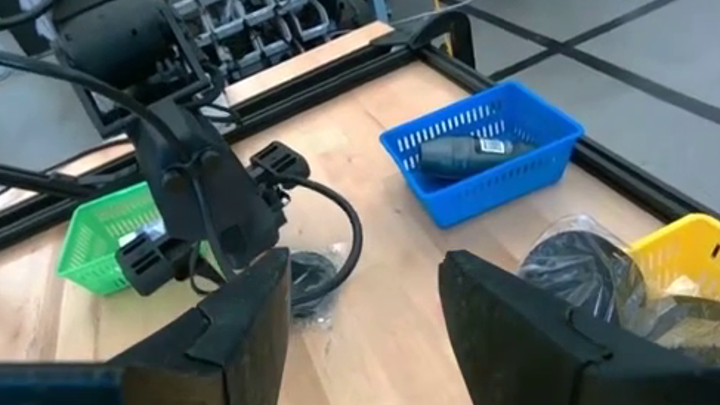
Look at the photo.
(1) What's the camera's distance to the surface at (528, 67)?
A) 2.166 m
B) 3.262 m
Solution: A
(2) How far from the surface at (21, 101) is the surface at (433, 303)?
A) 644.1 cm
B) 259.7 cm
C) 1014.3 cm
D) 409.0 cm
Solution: D
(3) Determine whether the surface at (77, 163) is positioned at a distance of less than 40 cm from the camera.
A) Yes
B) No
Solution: B
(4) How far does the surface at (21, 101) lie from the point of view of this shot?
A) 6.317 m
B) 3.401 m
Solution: B
